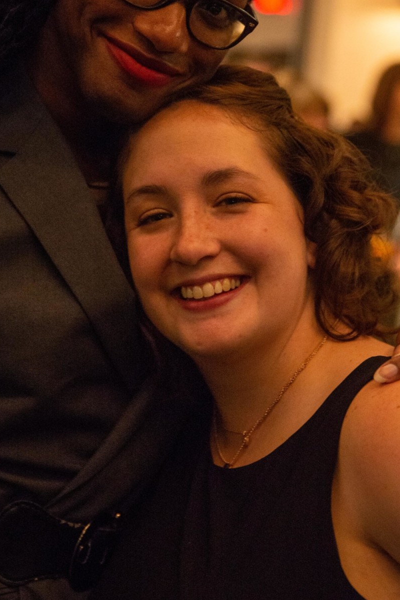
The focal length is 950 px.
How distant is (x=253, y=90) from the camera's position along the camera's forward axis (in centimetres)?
141

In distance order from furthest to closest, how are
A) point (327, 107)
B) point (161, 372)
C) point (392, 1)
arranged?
point (392, 1) → point (327, 107) → point (161, 372)

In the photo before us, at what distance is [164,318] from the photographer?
1.32 m

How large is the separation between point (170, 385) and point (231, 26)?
538mm

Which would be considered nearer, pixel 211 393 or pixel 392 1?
pixel 211 393

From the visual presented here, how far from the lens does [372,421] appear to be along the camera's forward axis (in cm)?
111

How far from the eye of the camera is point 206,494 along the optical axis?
1.33 meters

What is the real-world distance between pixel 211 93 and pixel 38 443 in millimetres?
556

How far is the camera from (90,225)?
1355 mm

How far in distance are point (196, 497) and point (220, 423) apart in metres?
0.13

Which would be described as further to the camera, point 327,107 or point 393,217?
point 327,107

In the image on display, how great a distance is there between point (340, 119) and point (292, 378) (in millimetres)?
6484

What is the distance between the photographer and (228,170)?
4.25 ft

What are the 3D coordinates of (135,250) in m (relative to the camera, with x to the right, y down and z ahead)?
(-0.09, -0.07, 1.34)

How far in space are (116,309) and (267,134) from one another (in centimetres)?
33

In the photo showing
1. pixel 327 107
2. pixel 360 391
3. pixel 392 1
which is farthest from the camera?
pixel 392 1

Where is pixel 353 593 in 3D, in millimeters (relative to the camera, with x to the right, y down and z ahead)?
(171, 327, 1105)

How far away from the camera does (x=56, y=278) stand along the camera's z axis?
133cm

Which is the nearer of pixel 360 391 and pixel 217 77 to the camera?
pixel 360 391

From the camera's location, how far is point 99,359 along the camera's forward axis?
4.40 ft

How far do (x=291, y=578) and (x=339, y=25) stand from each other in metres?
6.57

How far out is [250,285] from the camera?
129cm

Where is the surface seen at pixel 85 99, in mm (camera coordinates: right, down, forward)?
(-170, -298, 1392)
